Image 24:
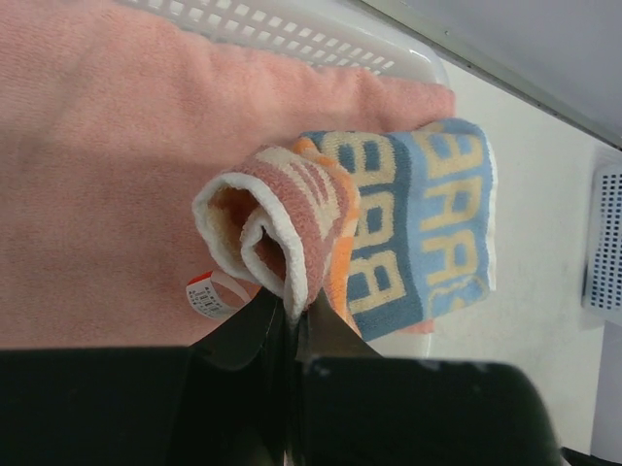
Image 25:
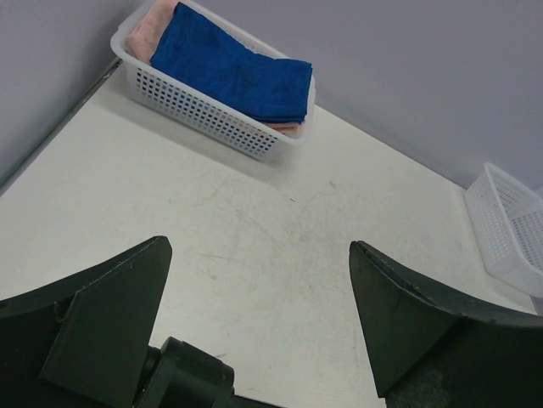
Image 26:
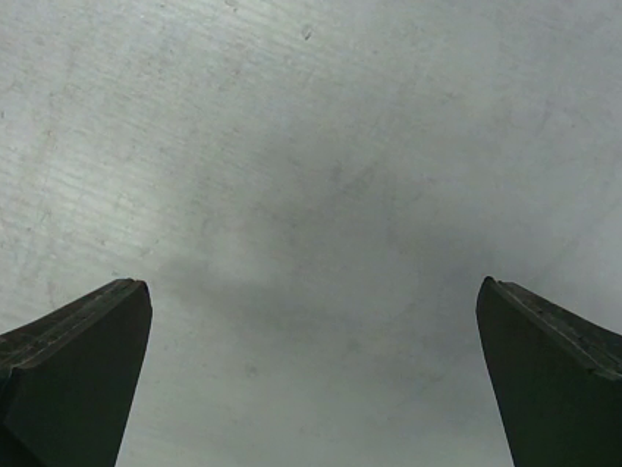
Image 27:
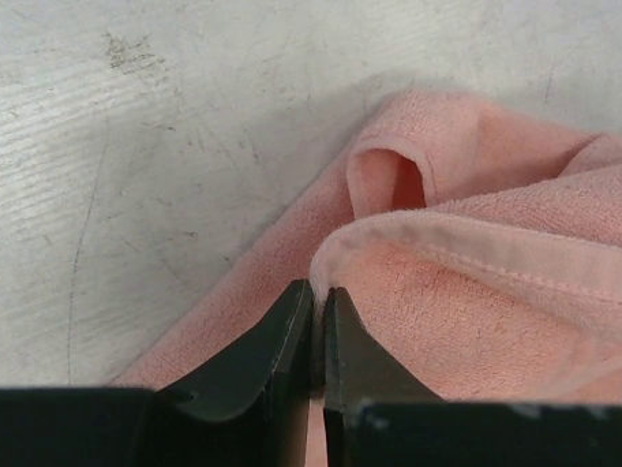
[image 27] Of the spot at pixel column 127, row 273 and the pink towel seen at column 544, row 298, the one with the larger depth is the spot at pixel column 127, row 273.
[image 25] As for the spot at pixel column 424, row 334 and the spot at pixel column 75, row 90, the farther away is the spot at pixel column 75, row 90.
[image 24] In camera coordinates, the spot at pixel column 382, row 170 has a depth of 22.3 centimetres.
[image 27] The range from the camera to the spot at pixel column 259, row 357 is 9.3 centimetres.
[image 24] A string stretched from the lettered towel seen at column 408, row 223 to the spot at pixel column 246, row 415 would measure 19.9 centimetres.
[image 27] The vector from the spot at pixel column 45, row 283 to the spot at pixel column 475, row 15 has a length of 20.4 centimetres.
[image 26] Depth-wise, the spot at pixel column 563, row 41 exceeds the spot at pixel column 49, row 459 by 11.3 centimetres.
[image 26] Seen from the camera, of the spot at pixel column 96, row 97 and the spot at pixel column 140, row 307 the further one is the spot at pixel column 96, row 97.
